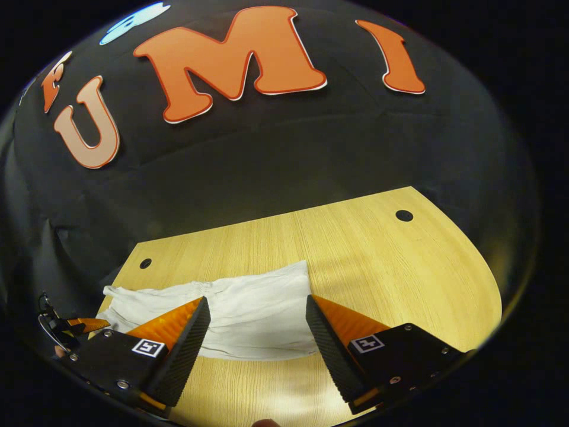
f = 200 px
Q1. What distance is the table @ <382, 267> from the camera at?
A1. I'd estimate 14.3 inches.

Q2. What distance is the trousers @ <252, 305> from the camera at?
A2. I'd estimate 12.3 inches.

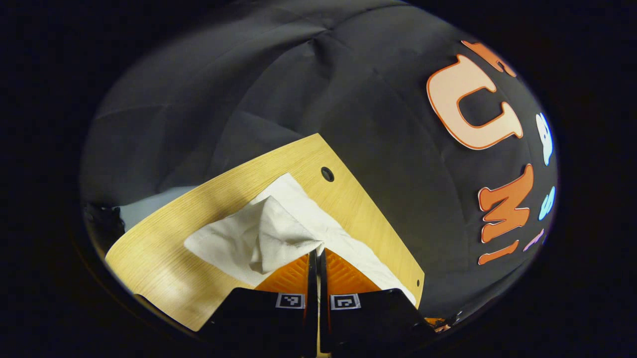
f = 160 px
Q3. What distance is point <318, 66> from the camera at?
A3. I'd estimate 15.7 inches.

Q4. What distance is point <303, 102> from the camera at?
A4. I'd estimate 20.1 inches.

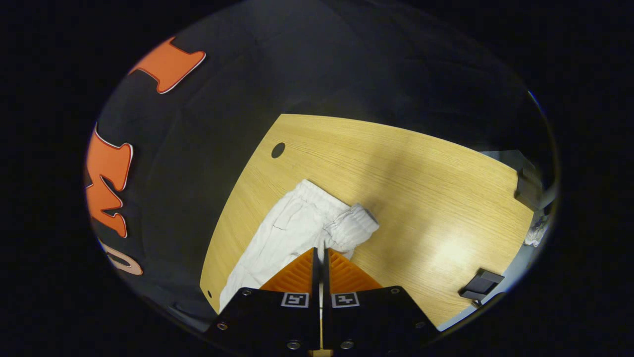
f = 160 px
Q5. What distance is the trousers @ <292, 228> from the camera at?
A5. I'd estimate 11.3 inches.

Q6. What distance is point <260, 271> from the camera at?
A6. I'd estimate 11.3 inches.

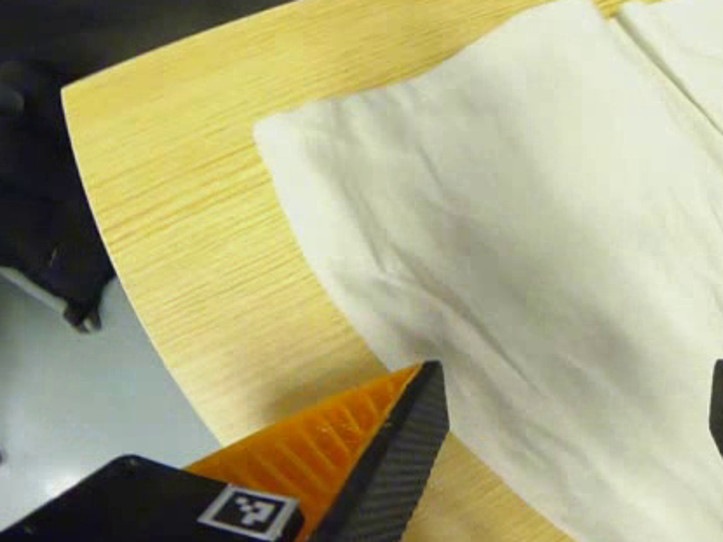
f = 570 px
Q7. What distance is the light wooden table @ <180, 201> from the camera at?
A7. I'd estimate 9.5 inches.

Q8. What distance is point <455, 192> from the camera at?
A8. I'd estimate 9.5 inches.

